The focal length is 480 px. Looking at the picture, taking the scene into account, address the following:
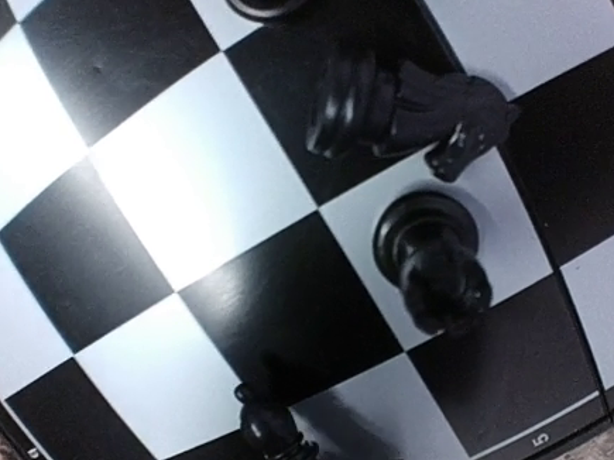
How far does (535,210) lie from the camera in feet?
0.26

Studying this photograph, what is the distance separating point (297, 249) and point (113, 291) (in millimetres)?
38

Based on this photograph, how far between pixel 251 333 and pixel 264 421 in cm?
1.7

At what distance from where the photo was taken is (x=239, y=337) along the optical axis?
0.09 metres

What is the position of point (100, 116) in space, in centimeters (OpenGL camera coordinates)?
(-3.8, 2.1, -8.2)

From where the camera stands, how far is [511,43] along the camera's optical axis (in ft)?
0.24

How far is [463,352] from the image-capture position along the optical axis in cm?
8.6

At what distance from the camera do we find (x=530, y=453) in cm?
9.1

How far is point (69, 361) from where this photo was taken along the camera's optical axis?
9.6 centimetres

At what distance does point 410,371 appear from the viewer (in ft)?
0.29

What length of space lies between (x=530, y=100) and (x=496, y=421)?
0.209ft

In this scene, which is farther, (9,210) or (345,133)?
(9,210)

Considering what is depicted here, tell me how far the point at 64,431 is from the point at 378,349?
0.261ft

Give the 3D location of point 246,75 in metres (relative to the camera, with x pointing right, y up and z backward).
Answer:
(-0.010, 0.026, -0.078)

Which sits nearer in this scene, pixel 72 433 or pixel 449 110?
pixel 449 110

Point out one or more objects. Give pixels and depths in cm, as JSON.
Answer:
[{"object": "black pawn", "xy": [429, 254], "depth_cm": 6.0}, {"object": "knight", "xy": [408, 115], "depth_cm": 6.6}]

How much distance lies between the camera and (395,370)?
0.09 m
